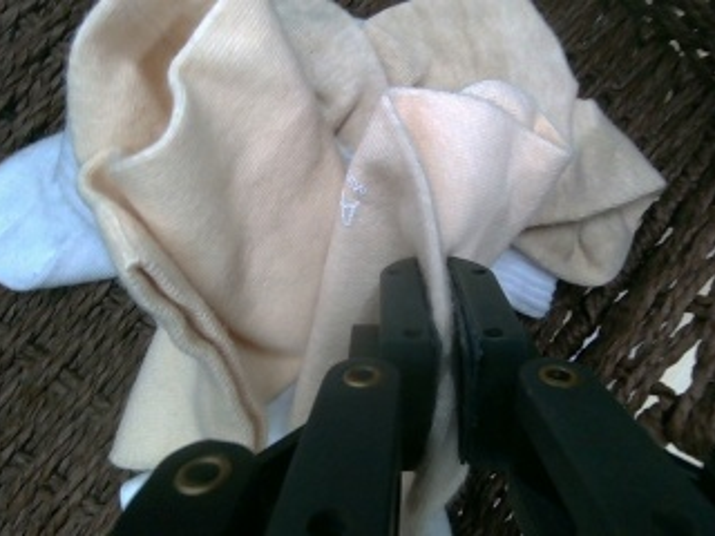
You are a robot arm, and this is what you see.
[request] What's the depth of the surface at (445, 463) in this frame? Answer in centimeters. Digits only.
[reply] 8.8
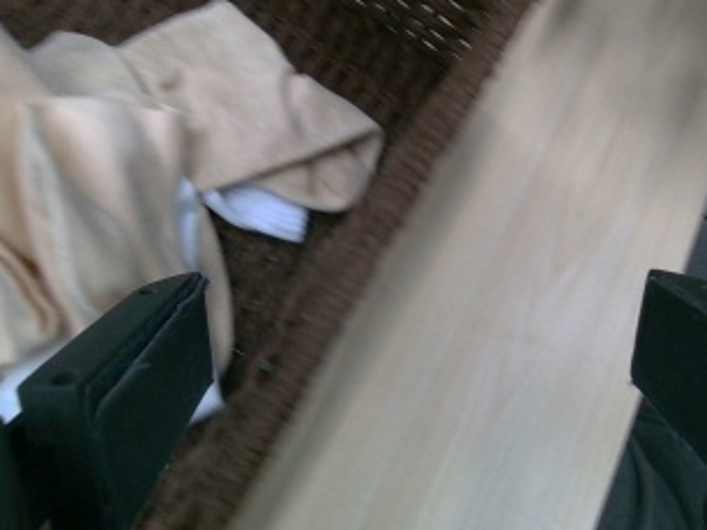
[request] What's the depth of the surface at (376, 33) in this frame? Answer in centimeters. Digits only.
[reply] 27.1
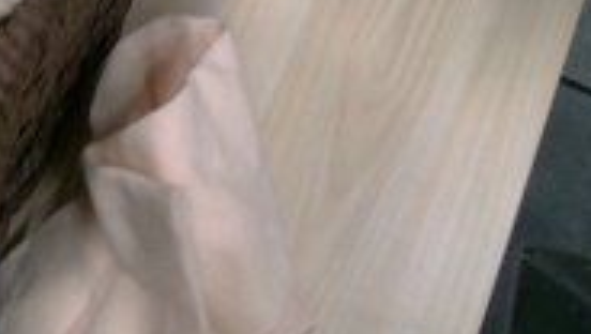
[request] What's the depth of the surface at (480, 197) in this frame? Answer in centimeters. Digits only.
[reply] 28.2
